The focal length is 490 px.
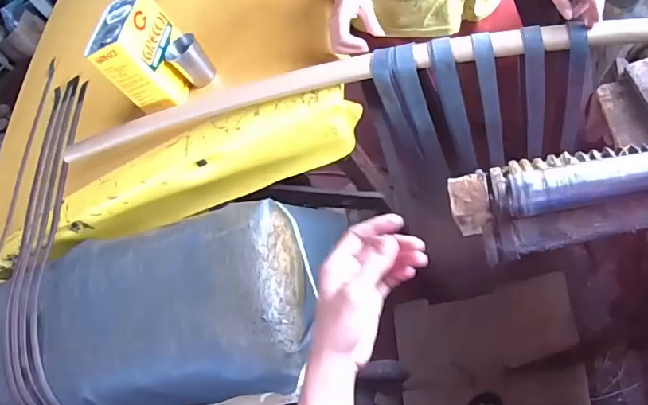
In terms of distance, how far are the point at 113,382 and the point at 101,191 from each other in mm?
421

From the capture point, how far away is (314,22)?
1025mm

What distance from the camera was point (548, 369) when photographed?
4.251ft

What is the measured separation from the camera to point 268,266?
80.3 centimetres

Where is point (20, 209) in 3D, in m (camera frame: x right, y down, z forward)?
(-0.885, 0.005, 1.211)

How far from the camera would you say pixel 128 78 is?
0.95 metres

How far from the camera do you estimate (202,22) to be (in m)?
1.26

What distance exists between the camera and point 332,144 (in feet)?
3.07

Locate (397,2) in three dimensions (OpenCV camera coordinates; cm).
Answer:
(13.7, -41.8, 95.9)

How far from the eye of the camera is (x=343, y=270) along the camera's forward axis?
420 millimetres

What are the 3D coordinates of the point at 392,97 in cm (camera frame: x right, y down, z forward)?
(12.0, -19.2, 87.5)

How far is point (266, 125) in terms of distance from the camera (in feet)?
3.00

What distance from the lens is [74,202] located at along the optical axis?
1097 millimetres
